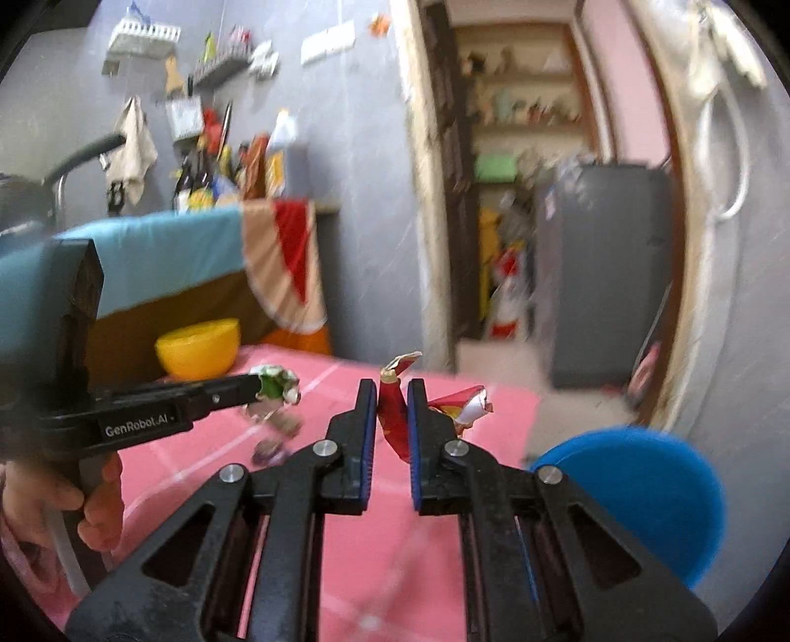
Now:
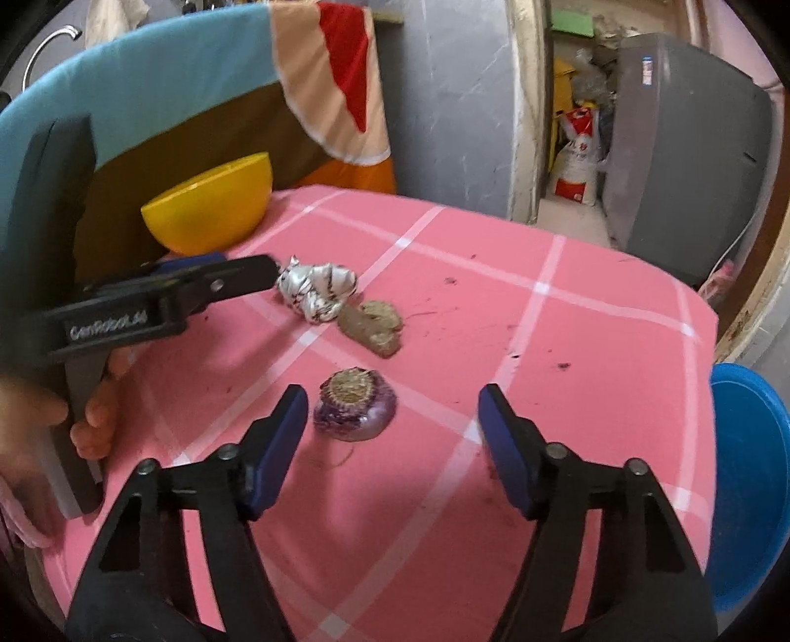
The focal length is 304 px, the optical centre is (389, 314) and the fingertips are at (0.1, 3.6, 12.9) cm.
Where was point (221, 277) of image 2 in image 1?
[218, 392]
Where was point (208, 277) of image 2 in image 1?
[207, 392]
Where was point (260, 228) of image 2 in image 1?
[229, 372]
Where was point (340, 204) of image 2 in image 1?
[283, 361]
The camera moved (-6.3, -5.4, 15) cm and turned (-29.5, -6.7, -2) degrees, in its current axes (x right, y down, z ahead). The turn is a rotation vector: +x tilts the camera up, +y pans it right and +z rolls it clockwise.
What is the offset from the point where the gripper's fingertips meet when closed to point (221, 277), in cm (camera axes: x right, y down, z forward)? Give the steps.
Match in image 1: (218, 392)
Lens distortion: too large to triangulate
Depth by eye ≈ 11.8 cm
Right of the camera ≈ -7.4 cm
Down from the camera ≈ -1.6 cm
Offset = (right, down, depth) - fingertips = (-7.4, -1.6, 11.8) - (0.1, 3.6, 12.9) = (-7.5, -5.2, -1.1) cm
Between the fingers? no
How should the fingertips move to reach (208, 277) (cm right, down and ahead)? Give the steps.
Match in image 1: (207, 392)
Lens distortion: too large to triangulate
Depth by eye ≈ 11.2 cm
Right of the camera ≈ -7.7 cm
Down from the camera ≈ -1.5 cm
Offset = (right, down, depth) - fingertips = (-7.7, -1.5, 11.2) - (0.1, 3.6, 12.9) = (-7.8, -5.1, -1.7) cm
Between the fingers? no
